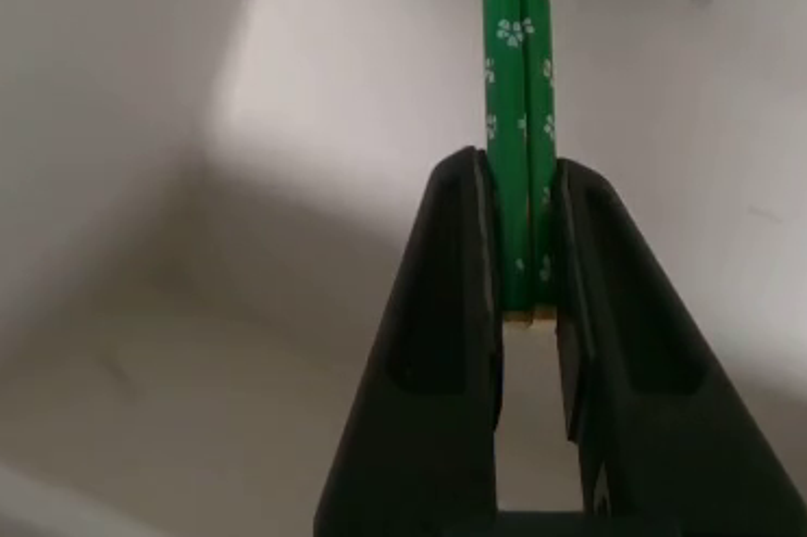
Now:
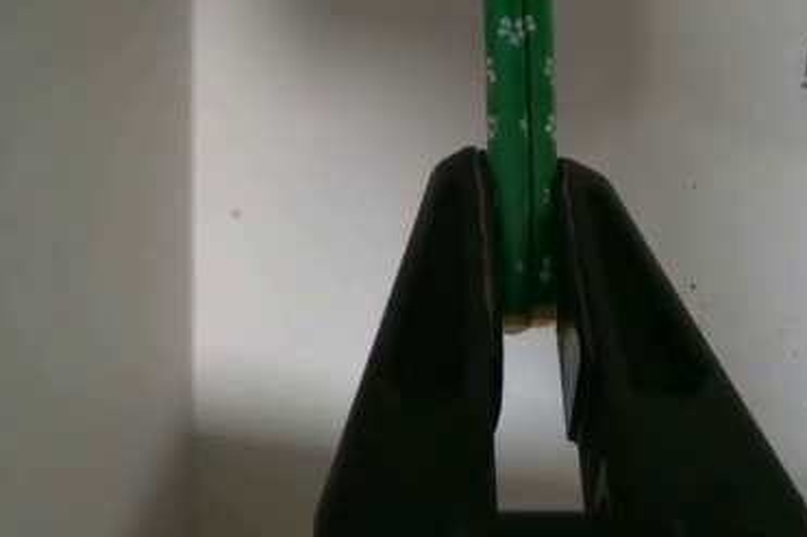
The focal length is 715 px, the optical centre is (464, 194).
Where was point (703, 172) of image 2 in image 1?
[615, 66]
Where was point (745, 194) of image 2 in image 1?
[640, 88]
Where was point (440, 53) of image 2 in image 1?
out of view
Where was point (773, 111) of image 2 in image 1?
[669, 35]
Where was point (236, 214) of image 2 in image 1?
[294, 23]
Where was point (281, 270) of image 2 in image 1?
[315, 70]
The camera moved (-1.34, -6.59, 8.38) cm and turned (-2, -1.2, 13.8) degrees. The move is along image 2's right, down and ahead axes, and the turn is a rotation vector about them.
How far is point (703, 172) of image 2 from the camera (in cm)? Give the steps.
Same point in image 1: (615, 66)
Lens distortion: small
Corrected for the turn = (615, 66) rotated by (2, 1.2, -13.8) degrees = (593, 5)
Parallax in y = 5 - 172 = -167 px
Pixels from centre = 5 - 194 = -189 px
Depth = (focal length * move down - pixels from centre * move ahead) / parallax = (715 * (-6.59) - (-189) * 8.38) / (-167) = (-4711.85 - (-1583.82)) / (-167) = -3128.03 / (-167) = 18.7 cm
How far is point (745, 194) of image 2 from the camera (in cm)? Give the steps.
Same point in image 1: (640, 88)
Lens distortion: small
Corrected for the turn = (640, 88) rotated by (2, 1.2, -13.8) degrees = (623, 21)
Parallax in y = 21 - 194 = -173 px
Pixels from centre = 21 - 194 = -173 px
Depth = (focal length * move down - pixels from centre * move ahead) / parallax = (715 * (-6.59) - (-173) * 8.38) / (-173) = (-4711.85 - (-1449.74)) / (-173) = -3262.11 / (-173) = 18.9 cm
